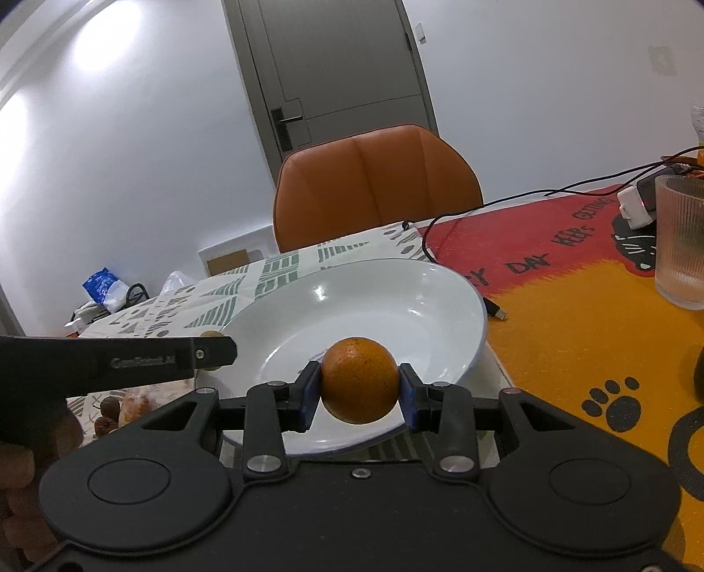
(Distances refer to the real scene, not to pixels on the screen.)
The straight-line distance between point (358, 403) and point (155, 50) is 2.06 m.
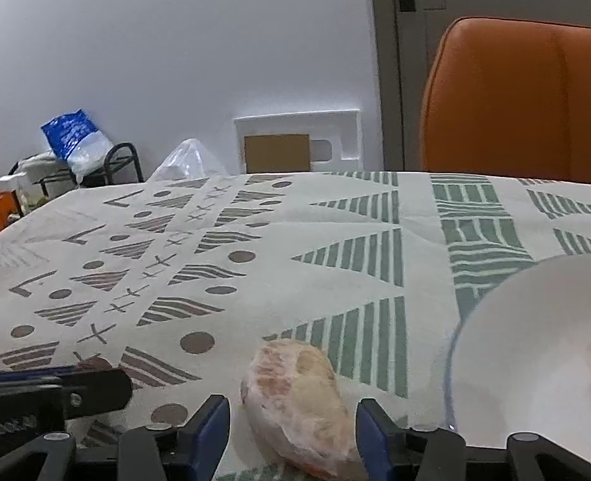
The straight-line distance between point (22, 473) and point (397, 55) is 1.61 m.
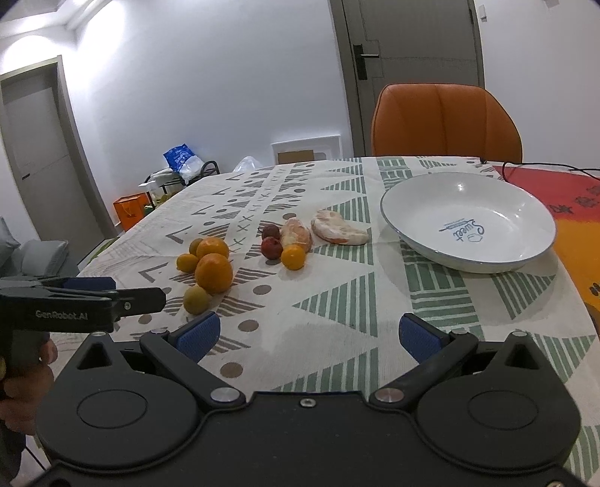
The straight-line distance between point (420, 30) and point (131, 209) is 2.73 m.
